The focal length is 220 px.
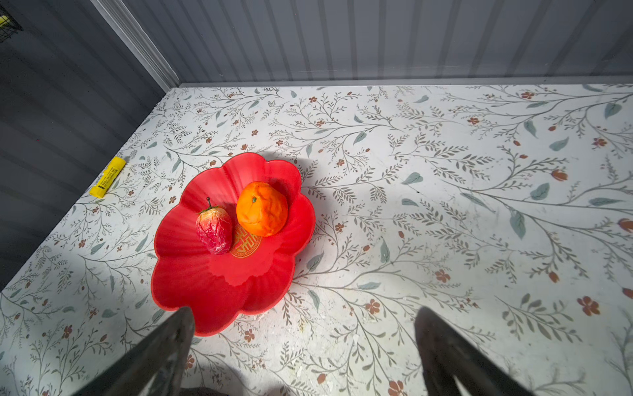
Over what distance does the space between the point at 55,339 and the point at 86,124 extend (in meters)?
0.468

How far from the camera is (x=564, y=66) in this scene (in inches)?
14.56

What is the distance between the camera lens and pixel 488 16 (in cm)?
35.3

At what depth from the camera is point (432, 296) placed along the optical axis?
10.22 inches

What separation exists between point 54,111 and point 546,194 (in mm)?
935

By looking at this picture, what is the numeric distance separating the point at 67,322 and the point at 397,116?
2.167 feet

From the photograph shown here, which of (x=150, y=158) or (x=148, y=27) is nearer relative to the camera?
(x=150, y=158)

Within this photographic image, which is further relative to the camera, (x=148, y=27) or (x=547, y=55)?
(x=148, y=27)

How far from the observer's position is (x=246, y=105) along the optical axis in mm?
548

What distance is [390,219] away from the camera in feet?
1.038

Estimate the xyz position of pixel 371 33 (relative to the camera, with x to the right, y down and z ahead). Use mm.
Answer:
(127, -289, 430)

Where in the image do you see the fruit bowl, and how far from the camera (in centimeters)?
[223, 301], 30.3 centimeters

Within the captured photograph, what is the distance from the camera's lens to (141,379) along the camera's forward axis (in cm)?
6.3

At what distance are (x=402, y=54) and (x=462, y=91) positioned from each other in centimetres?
13.2

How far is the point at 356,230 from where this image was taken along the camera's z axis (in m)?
0.322

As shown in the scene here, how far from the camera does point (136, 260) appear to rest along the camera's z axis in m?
0.399

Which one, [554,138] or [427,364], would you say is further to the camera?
[554,138]

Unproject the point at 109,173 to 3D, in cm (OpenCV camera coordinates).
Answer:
(-45.8, -4.1, 52.2)
